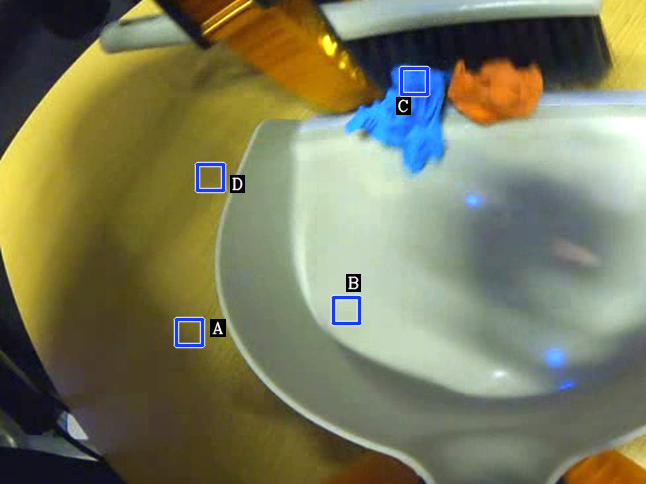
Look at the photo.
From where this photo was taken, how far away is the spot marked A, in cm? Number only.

21.3

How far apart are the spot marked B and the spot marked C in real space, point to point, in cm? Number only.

10.9

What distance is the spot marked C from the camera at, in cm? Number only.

16.0

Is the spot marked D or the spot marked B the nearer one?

spot marked B

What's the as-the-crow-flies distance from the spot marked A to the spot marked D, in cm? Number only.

9.7

